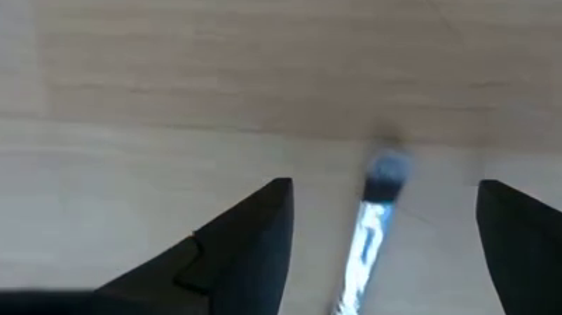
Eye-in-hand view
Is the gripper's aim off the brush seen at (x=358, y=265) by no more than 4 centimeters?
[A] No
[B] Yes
[B] Yes
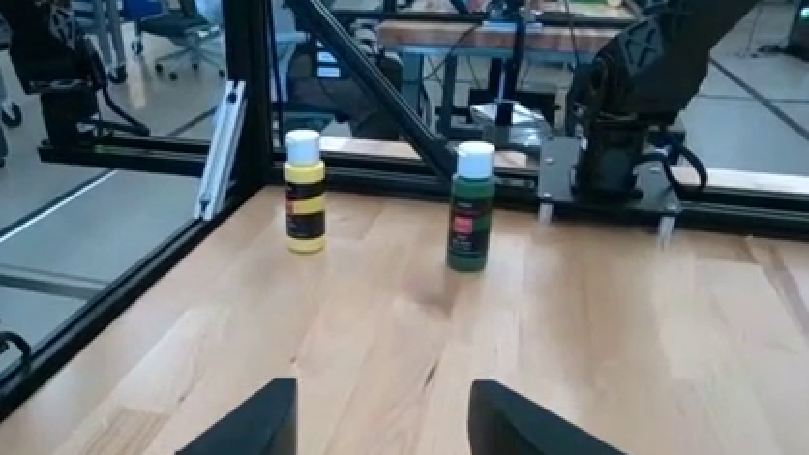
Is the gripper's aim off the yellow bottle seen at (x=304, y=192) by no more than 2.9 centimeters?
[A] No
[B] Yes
[A] No
